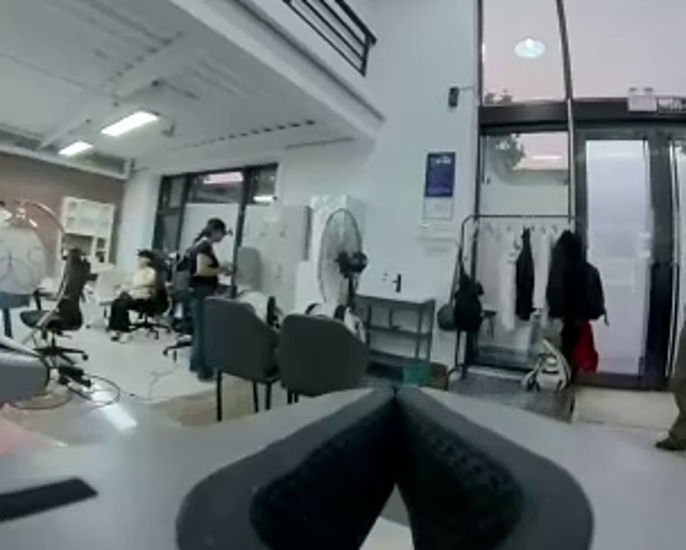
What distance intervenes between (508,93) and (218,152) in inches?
157.77

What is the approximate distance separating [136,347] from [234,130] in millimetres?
2963

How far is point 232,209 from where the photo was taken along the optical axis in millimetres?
5014

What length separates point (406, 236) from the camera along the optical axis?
321.7 centimetres

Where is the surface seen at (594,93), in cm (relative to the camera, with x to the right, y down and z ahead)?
(236.6, -168.0, 241.0)

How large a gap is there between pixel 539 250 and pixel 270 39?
254.2 cm

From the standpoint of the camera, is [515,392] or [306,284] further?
[306,284]

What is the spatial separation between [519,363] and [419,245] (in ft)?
4.76

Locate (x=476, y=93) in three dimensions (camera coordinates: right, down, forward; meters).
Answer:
(1.293, -1.780, 2.894)

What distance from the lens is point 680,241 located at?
6.891ft

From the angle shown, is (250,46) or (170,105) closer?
(250,46)

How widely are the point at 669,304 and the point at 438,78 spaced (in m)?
3.12

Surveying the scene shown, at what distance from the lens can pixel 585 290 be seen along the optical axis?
2.19 metres

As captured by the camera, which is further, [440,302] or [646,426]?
[440,302]

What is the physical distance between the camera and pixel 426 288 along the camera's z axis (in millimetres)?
3101

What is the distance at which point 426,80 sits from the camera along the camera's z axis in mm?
3106

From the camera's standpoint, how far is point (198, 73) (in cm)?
271.8

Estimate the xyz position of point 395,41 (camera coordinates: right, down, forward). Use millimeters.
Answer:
(524, -2635, 3293)

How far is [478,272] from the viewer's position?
297.7 centimetres

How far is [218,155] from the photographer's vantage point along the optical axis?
4790 mm

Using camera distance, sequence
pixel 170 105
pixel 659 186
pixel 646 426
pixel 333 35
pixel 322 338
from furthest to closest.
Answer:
pixel 170 105 → pixel 333 35 → pixel 659 186 → pixel 646 426 → pixel 322 338

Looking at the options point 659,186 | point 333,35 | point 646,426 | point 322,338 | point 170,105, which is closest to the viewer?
point 322,338

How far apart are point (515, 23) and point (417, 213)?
2439 millimetres
